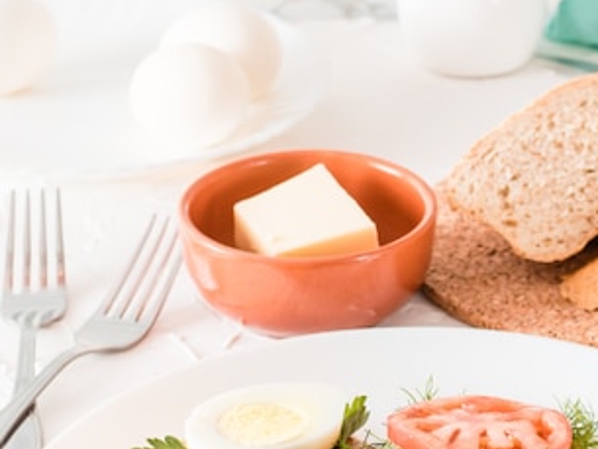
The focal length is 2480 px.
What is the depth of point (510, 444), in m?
0.77
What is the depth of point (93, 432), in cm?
79.2
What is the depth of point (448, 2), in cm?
115.6
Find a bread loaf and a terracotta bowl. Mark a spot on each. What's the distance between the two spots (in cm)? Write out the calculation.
Bread loaf: at (577, 165), depth ≈ 97.4 cm
Terracotta bowl: at (308, 275), depth ≈ 88.2 cm
Offset across the image ≈ 11.0 cm
Depth offset = 97.4 - 88.2 = 9.2 cm
Total distance = √(offset across the image² + depth offset²) = √(11.0² + 9.2²) = 14.3 cm
